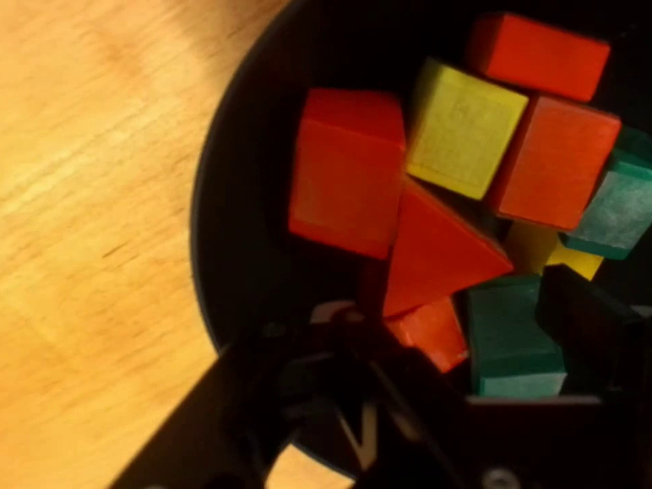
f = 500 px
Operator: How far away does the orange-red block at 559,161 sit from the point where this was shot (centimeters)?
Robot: Looks like 14.3 centimeters.
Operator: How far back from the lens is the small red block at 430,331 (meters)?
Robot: Roughly 0.165 meters from the viewpoint.
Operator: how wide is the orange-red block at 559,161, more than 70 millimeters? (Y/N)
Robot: N
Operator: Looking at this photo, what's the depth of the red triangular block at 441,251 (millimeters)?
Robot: It's 151 millimeters away.
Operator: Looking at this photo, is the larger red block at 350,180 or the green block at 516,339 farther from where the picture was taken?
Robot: The green block is farther.
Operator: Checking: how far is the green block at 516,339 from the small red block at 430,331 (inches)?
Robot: About 1.1 inches apart.
